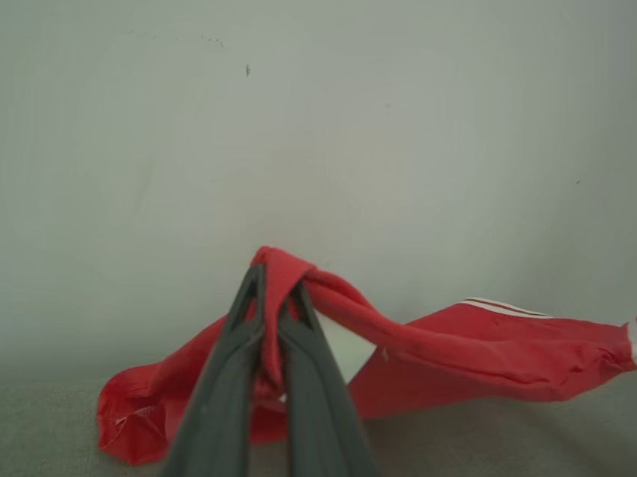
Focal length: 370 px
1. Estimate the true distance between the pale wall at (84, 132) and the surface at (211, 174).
11.6 cm
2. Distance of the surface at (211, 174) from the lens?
34.5 cm
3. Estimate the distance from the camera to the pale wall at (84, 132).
27.3 cm
